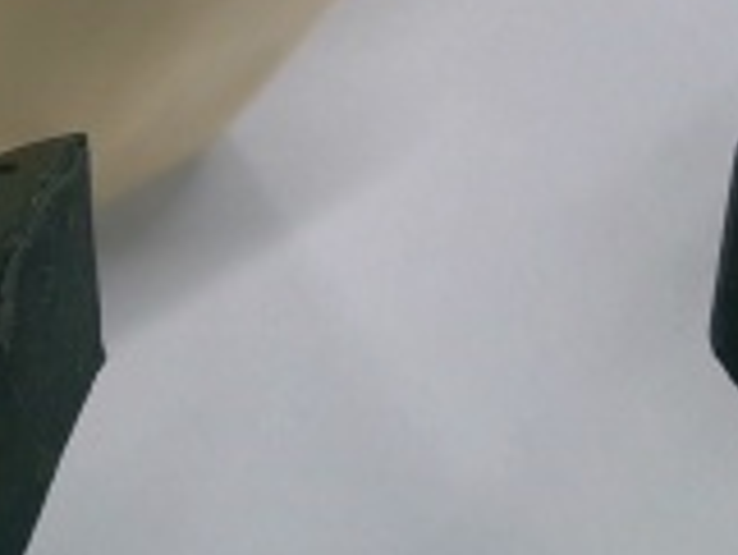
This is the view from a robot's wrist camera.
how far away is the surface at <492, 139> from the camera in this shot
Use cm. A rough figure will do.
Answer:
30cm.
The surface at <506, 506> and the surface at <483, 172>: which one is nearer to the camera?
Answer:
The surface at <506, 506>.
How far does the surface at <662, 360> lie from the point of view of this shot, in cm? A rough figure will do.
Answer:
29cm.
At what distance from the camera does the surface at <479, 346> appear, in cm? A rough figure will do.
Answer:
26cm.
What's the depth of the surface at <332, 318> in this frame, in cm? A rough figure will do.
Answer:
23cm.
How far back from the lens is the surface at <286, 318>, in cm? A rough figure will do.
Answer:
23cm.
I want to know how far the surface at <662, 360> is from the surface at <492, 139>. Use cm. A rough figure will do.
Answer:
8cm.
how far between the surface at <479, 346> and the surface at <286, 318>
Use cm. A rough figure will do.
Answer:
6cm.
